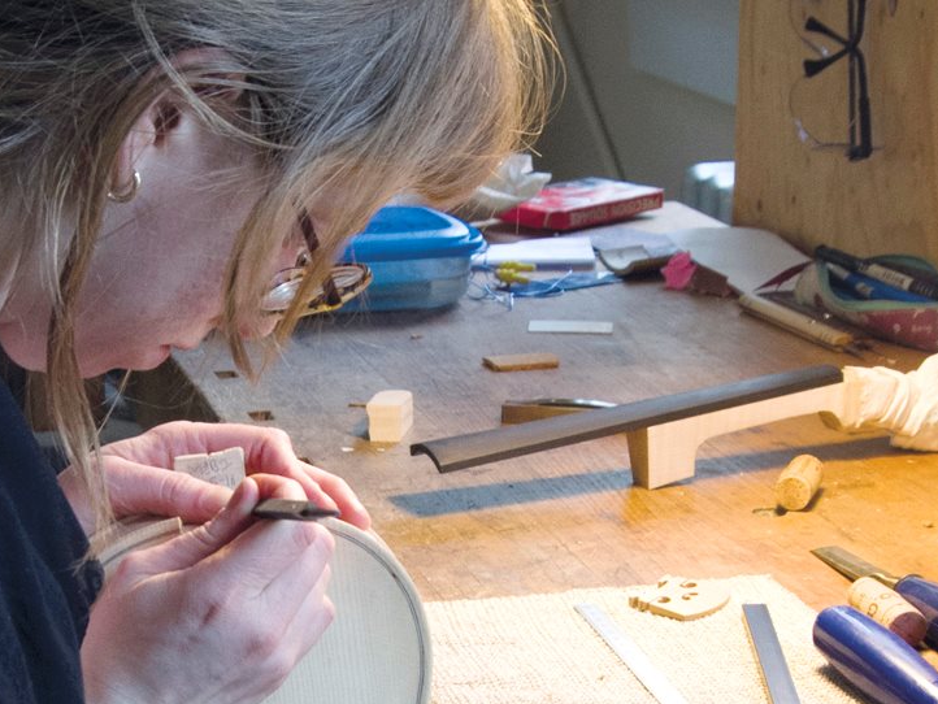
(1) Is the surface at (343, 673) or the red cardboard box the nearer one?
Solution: the surface at (343, 673)
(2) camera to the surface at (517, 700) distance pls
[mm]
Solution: roughly 1182 millimeters
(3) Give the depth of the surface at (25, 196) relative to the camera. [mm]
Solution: roughly 949 millimeters
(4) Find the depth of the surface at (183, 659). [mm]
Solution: roughly 1019 millimeters
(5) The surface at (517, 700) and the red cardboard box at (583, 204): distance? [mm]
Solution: roughly 1169 millimeters
